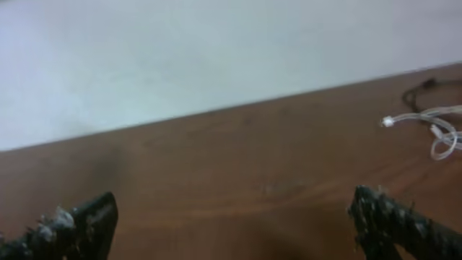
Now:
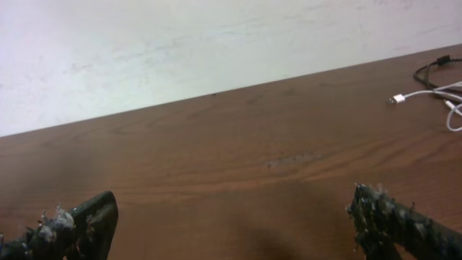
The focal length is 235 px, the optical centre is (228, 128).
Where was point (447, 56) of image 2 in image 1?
[432, 80]
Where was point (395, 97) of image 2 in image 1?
[384, 119]
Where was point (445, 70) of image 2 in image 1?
[431, 93]
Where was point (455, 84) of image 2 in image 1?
[442, 110]
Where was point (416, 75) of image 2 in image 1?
[405, 97]
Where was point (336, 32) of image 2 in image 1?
[329, 53]
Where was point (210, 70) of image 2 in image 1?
[207, 88]
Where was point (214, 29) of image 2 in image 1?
[212, 50]
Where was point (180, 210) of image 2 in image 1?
[180, 235]
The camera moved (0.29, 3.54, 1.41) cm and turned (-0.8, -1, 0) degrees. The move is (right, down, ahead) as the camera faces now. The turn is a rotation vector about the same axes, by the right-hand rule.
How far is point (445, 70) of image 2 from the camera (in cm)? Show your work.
Same point in image 1: (431, 93)
Lens distortion: small
Corrected for the turn = (431, 93) rotated by (0.8, 1, 0) degrees = (439, 89)
Parallax in y = 89 - 70 = 19 px
Pixels from centre = 89 - 128 = -39 px
Depth = (focal length · move down - pixels from centre · move ahead) / parallax = (235 · 3.54 - (-39) · 1.41) / 19 = (831.9 - (-54.99)) / 19 = 886.89 / 19 = 46.7 cm
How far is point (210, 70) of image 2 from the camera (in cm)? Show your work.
Same point in image 1: (207, 88)
Lens distortion: small
Corrected for the turn = (207, 88) rotated by (0.8, 1, 0) degrees = (211, 85)
Parallax in y = 85 - 70 = 15 px
Pixels from centre = 85 - 128 = -43 px
Depth = (focal length · move down - pixels from centre · move ahead) / parallax = (235 · 3.54 - (-43) · 1.41) / 15 = (831.9 - (-60.63)) / 15 = 892.53 / 15 = 59.5 cm
